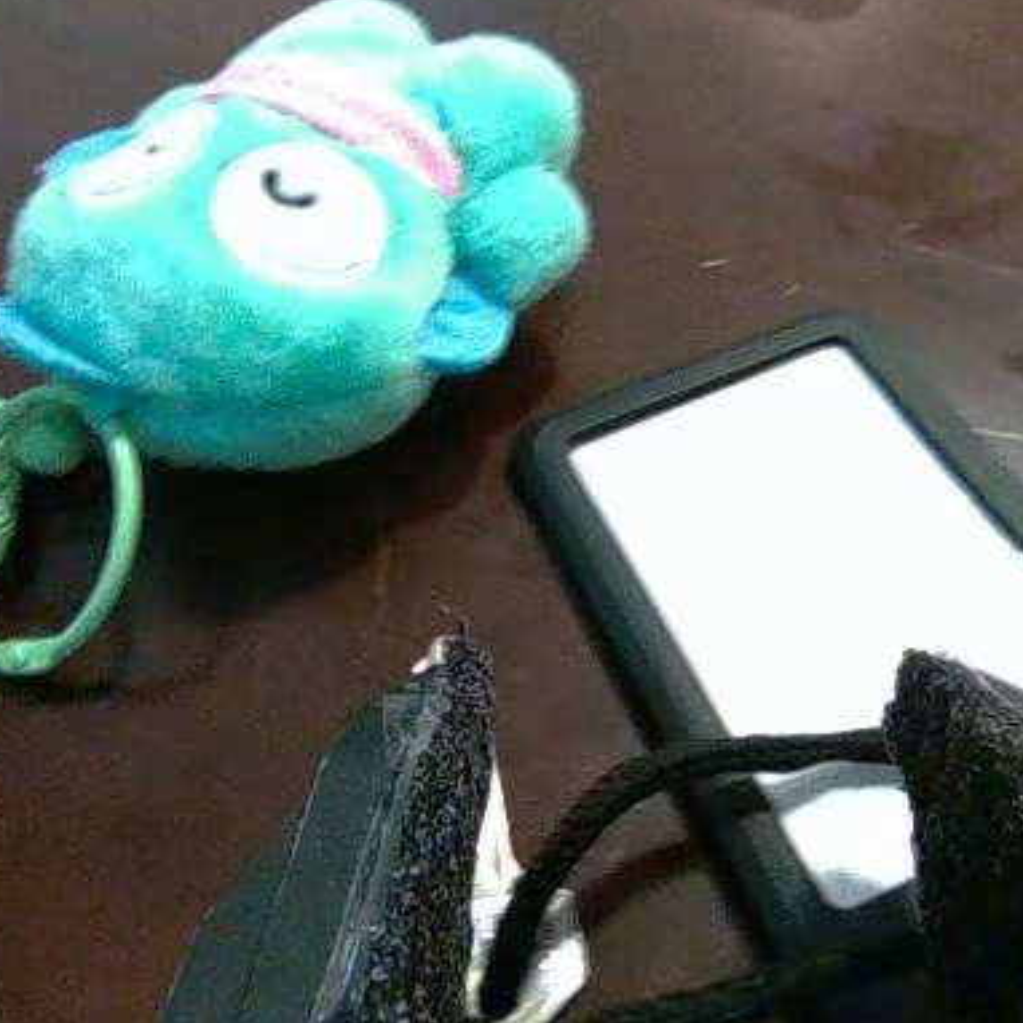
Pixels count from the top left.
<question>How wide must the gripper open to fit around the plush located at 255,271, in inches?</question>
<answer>2.4 in</answer>
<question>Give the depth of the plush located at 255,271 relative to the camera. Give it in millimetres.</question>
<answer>It's 142 mm away.</answer>
